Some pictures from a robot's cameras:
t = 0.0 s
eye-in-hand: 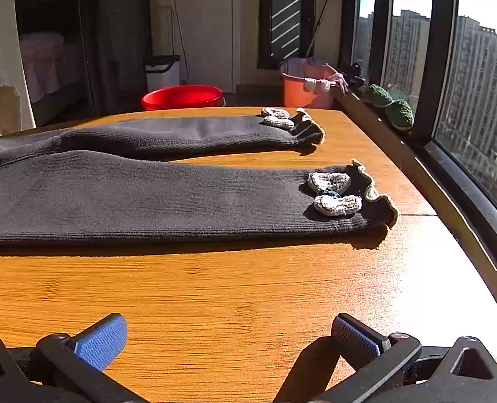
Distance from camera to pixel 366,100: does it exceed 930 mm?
Yes
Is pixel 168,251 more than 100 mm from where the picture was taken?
Yes
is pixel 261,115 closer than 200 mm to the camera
No
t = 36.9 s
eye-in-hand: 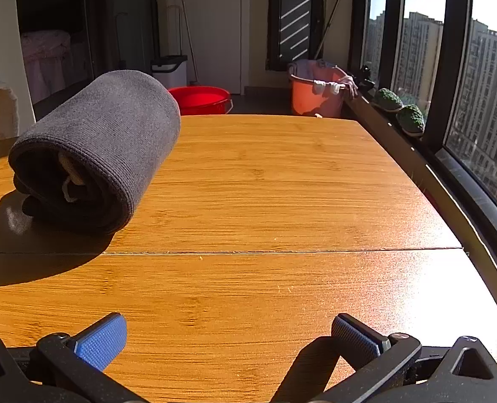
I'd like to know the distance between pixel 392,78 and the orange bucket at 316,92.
468 mm
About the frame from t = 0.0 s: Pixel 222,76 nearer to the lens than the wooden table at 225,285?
No
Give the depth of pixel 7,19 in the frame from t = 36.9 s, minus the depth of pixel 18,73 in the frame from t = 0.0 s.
-139 mm
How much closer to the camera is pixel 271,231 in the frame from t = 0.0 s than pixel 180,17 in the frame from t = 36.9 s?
1789 mm
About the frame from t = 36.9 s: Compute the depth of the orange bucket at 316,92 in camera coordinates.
1784 mm
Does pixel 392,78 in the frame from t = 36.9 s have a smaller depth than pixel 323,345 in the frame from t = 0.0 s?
No
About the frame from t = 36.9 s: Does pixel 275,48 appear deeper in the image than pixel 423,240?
Yes
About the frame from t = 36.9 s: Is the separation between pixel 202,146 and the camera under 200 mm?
No
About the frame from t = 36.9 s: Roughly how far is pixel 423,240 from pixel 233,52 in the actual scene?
2297 mm
